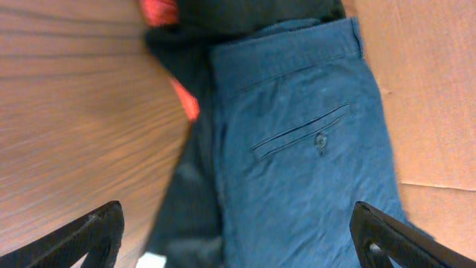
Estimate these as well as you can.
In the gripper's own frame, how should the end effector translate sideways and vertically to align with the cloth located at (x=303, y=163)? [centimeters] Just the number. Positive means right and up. +6.8, -6.1
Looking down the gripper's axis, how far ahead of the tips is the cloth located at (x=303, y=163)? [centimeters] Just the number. 14.2
